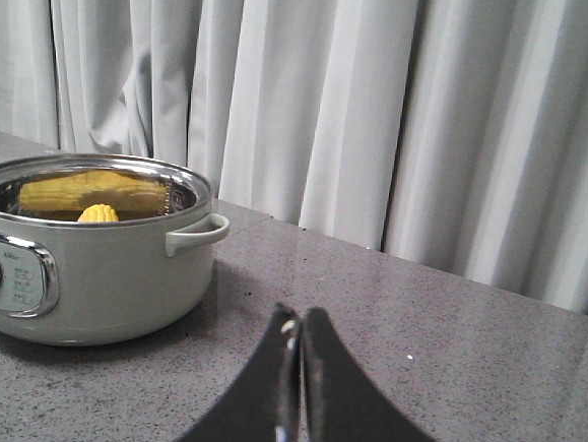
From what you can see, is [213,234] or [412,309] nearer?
[213,234]

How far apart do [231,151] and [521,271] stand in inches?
20.70

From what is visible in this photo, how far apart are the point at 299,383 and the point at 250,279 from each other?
22.37 inches

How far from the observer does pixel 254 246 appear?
761 millimetres

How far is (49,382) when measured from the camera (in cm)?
44.2

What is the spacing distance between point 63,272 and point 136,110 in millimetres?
657

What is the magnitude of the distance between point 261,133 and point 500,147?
38.6 cm

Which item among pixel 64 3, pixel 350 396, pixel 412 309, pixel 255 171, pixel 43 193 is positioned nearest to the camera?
pixel 350 396

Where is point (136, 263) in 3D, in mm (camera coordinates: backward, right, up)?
(-454, -142, -38)

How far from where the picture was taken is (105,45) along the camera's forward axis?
1021 mm

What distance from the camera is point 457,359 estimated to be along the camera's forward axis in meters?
0.544

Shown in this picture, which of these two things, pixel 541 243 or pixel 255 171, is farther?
pixel 255 171

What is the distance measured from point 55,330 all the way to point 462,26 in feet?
1.974

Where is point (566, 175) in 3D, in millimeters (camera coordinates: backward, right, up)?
(-681, 374, 63)

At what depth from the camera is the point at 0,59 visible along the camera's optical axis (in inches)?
47.80

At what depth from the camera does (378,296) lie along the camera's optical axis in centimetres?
66.0

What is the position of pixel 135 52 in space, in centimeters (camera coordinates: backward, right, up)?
(-97.6, -31.0, 33.0)

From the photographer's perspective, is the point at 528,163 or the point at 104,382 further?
the point at 528,163

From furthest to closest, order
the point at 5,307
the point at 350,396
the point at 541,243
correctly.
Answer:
the point at 541,243 > the point at 5,307 > the point at 350,396

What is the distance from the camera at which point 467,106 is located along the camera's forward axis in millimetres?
706

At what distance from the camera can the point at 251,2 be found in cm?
80.0

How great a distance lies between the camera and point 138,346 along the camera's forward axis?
50.1cm

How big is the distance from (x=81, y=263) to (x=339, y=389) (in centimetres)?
40.1
